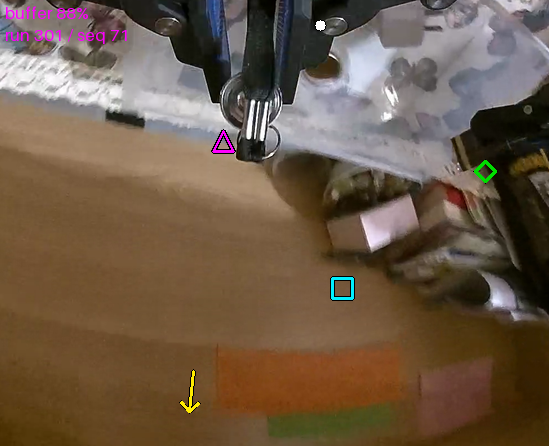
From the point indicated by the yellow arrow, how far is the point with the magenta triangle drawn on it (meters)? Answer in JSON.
{"value_m": 0.285}
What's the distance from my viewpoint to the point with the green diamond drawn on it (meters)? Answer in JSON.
{"value_m": 0.348}
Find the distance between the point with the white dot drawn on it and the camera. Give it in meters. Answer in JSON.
{"value_m": 0.072}
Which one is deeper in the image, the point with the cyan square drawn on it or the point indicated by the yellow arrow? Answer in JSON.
{"value": "point with the cyan square drawn on it"}
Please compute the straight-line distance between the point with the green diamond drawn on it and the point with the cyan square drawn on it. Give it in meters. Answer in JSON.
{"value_m": 0.216}
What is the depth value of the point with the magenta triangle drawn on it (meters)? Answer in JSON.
{"value_m": 0.380}
